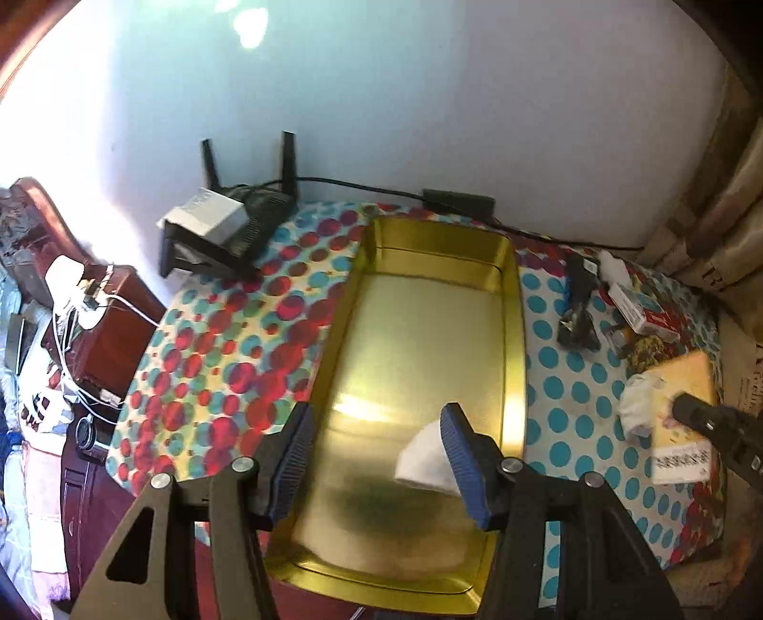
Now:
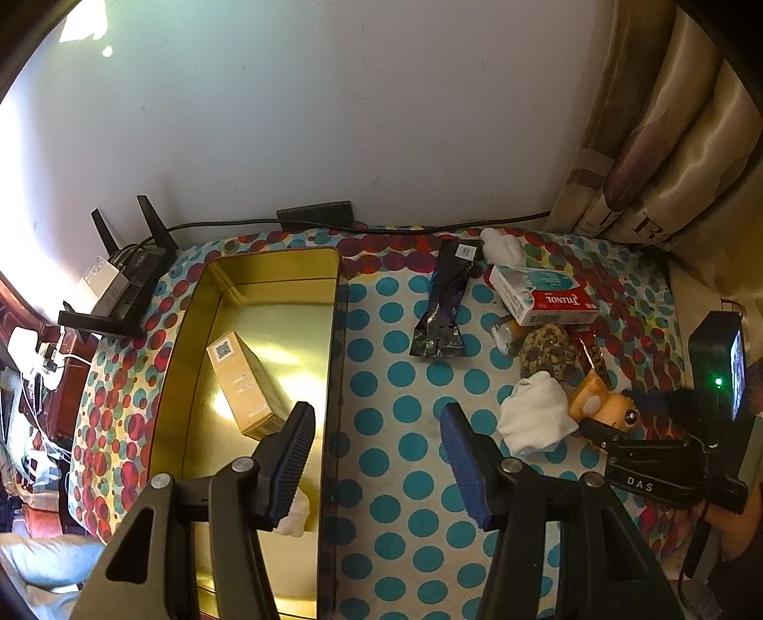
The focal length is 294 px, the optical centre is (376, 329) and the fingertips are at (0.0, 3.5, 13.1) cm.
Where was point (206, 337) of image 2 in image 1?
[354, 296]
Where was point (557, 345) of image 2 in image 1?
[659, 351]
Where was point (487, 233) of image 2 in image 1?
[603, 254]
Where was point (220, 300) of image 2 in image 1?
[367, 259]
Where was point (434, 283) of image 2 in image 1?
[571, 287]
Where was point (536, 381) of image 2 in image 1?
[646, 377]
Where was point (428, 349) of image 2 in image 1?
[572, 340]
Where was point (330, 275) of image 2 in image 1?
[490, 261]
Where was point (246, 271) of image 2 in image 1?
[409, 236]
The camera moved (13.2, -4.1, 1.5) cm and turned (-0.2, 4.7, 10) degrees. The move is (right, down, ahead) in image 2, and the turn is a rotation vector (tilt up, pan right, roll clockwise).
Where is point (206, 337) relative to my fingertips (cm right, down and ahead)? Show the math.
In image 1: (354, 296)
Lens distortion: too large to triangulate
Depth ≈ 27.5 cm
Right of the camera ≈ -18.2 cm
Down from the camera ≈ 0.9 cm
From the fingertips = (right, down, depth) - fingertips = (-18.2, 0.9, 27.5) - (0.0, 3.5, 13.1) = (-18.2, -2.6, 14.4) cm
Between the fingers? no
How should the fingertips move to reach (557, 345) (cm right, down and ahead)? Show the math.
In image 1: (659, 351)
Lens distortion: too large to triangulate
Depth ≈ 21.0 cm
Right of the camera ≈ 15.0 cm
Down from the camera ≈ 1.3 cm
From the fingertips = (right, down, depth) - fingertips = (15.0, 1.3, 21.0) - (0.0, 3.5, 13.1) = (15.0, -2.2, 7.9) cm
Between the fingers? no
